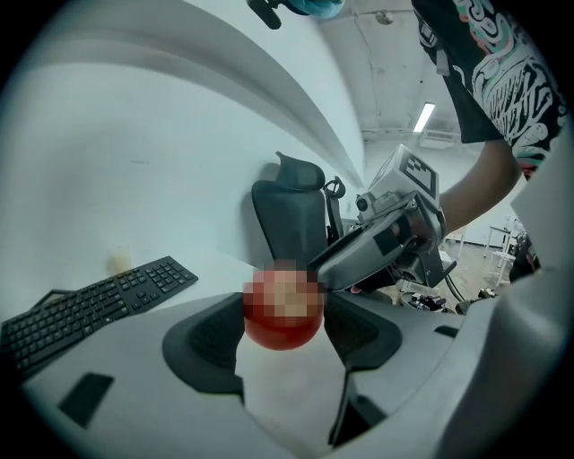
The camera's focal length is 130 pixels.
Quick one: point (195, 295) or point (283, 128), which is farther out from the camera?
[A] point (195, 295)
[B] point (283, 128)
[B] point (283, 128)
is point (331, 238) behind point (172, 209) depth-wise
[A] Yes
[B] No
[A] Yes
Which sits closer to the camera, point (251, 225) or point (205, 208), in this frame?
[A] point (251, 225)
[B] point (205, 208)
[B] point (205, 208)
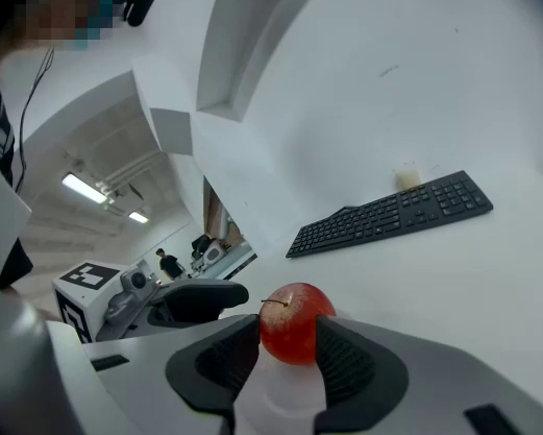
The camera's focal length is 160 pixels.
Quick one: point (383, 234) or point (276, 275), which is farther out from the camera?
[A] point (276, 275)
[B] point (383, 234)
[A] point (276, 275)
is point (173, 128) behind point (165, 345) depth-wise
[A] No
[B] Yes
[B] Yes
Which sits closer to the camera, point (391, 175) or point (188, 166), in this frame?
[A] point (188, 166)
[B] point (391, 175)
[B] point (391, 175)
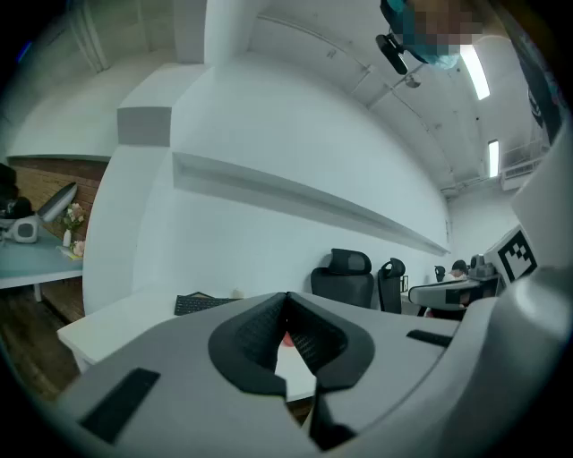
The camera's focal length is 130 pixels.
Quick one: point (335, 172) or point (343, 216), which is farther out from the camera?
[A] point (343, 216)
[B] point (335, 172)
[A] point (343, 216)
is point (402, 267) behind point (209, 195) depth-wise
[A] No
[B] Yes
[B] Yes
Which sits closer to the camera, point (173, 250) or point (326, 218), in this frame?
[A] point (326, 218)
[B] point (173, 250)
[B] point (173, 250)
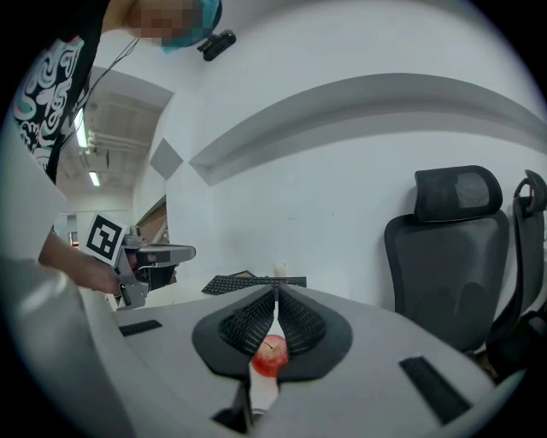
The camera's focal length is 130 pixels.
Quick one: point (225, 251) or point (280, 265), which is farther out from the camera?
[A] point (280, 265)
[B] point (225, 251)
[B] point (225, 251)
is point (215, 105) behind point (333, 269) depth-wise
[A] No
[B] Yes
[B] Yes
Which sits closer to the camera, point (289, 196) or point (197, 121), in this frame?
[A] point (289, 196)
[B] point (197, 121)
[A] point (289, 196)
